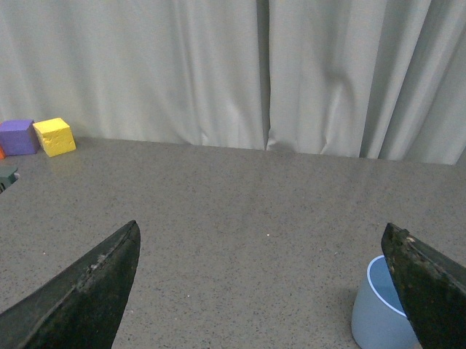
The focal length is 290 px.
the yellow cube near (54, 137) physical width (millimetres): 67
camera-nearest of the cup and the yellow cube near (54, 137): cup
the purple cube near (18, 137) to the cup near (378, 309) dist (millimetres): 723
